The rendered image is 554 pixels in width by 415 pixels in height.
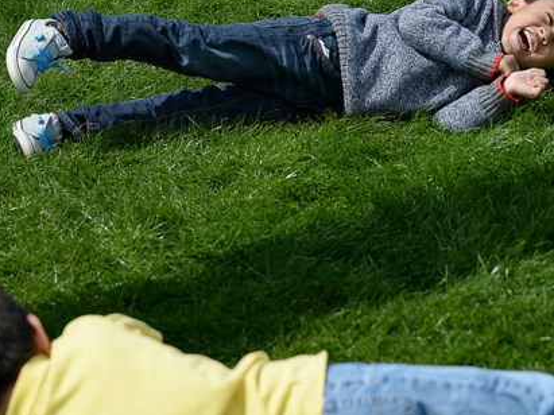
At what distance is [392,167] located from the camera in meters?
4.10

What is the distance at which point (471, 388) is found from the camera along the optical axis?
2686mm

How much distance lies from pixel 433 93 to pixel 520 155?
0.49 metres

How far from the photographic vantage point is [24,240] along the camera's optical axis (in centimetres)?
395

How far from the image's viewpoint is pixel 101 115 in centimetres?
444

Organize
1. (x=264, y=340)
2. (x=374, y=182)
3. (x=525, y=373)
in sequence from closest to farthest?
(x=525, y=373)
(x=264, y=340)
(x=374, y=182)

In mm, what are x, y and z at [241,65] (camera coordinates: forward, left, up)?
(4350, 123, 502)

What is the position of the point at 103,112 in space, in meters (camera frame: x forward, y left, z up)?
(4.45, 0.62, 0.34)

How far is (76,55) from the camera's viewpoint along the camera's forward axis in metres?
4.15

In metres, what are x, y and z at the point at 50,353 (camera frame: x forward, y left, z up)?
(2.79, 0.50, -0.33)

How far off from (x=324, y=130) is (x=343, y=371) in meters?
1.73

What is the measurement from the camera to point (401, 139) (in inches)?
169

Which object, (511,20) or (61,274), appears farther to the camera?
(511,20)

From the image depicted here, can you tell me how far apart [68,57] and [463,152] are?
1363 millimetres

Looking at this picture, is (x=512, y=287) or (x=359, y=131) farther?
(x=359, y=131)

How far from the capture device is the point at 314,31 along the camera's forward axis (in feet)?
14.5

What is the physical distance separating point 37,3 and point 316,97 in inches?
64.7

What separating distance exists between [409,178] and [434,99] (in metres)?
0.52

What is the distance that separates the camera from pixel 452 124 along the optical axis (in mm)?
4299

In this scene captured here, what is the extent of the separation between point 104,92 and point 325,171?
1.16 metres

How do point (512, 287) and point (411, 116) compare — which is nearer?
point (512, 287)

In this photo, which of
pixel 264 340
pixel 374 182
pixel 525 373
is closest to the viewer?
pixel 525 373

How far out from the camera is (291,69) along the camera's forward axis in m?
4.38
